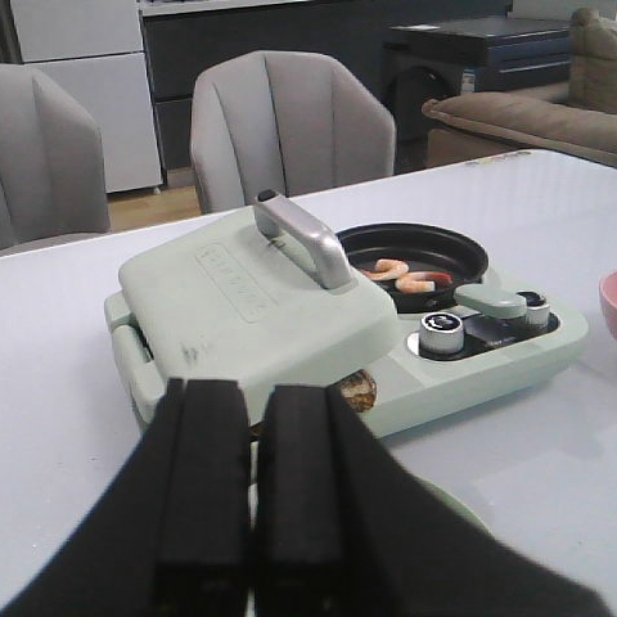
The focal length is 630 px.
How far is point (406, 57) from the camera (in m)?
2.384
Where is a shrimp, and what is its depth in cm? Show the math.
Pixel: (417, 282)
Edges: (396, 282), (451, 282)
Apparent span = 451 - 396 = 55 px
Real span: about 5.2 cm
Distance = focal length * real span / apparent span = 630 * 5.2 / 55 = 59.6 cm
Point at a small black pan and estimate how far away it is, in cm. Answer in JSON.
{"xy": [436, 250], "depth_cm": 65.9}
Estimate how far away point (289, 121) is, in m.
1.484
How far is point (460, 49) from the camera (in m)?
2.111
